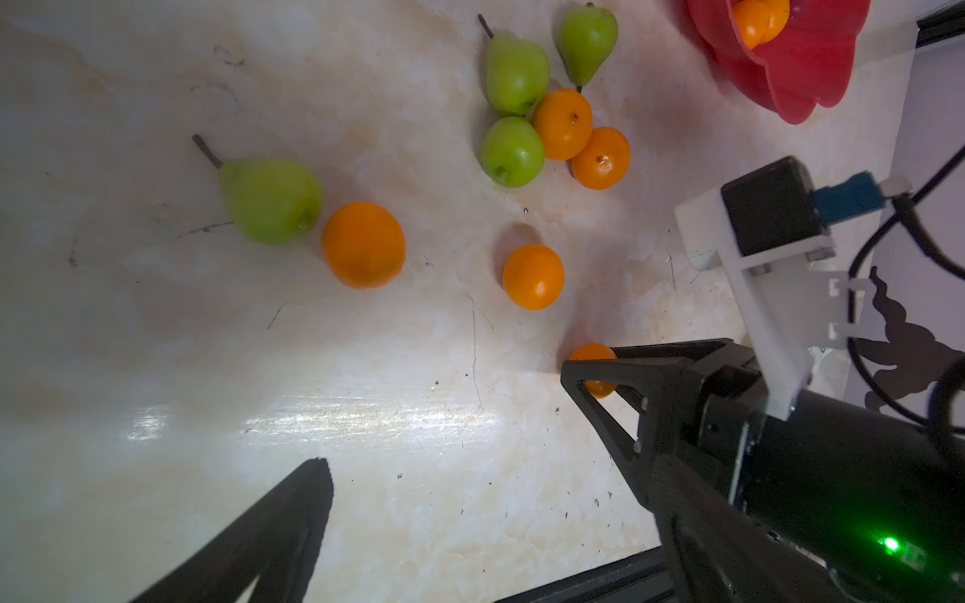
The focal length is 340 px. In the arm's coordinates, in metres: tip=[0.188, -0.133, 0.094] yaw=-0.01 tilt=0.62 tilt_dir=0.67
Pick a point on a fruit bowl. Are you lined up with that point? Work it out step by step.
Fruit bowl: at (792, 74)
Spot straight below the gripper: (399, 381)
Gap right in the picture ≈ 0.322 m
Gap up in the picture ≈ 0.198 m
Picture right, in the arm's axes = (cos(yaw), sin(yaw)) = (cos(-0.01), sin(-0.01)) = (1.000, -0.010)
Picture up, in the arm's axes = (-sin(yaw), cos(yaw)) = (0.010, 1.000)
Move = gap right * picture right + gap up * picture up = 0.322 * (1.000, -0.010) + 0.198 * (0.010, 1.000) = (0.324, 0.195) m
New position = tip + move = (0.188, -0.133) + (0.324, 0.195) = (0.512, 0.062) m
Distance to move = sqrt(0.324^2 + 0.195^2) = 0.378 m
Lined up (within 0.02 m)? 0.378 >= 0.02, so no
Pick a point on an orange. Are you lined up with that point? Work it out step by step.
Orange: at (363, 237)
Spot straight below the gripper: (399, 381)
Gap right in the picture ≈ -0.021 m
Gap up in the picture ≈ 0.065 m
Picture right, in the arm's axes = (cos(yaw), sin(yaw)) = (cos(-0.01), sin(-0.01)) = (1.000, -0.010)
Picture up, in the arm's axes = (-sin(yaw), cos(yaw)) = (0.010, 1.000)
Move = gap right * picture right + gap up * picture up = -0.021 * (1.000, -0.010) + 0.065 * (0.010, 1.000) = (-0.020, 0.065) m
New position = tip + move = (0.188, -0.133) + (-0.020, 0.065) = (0.168, -0.068) m
Distance to move = sqrt((-0.020)^2 + 0.065^2) = 0.068 m
Lined up (within 0.02 m)? 0.068 >= 0.02, so no
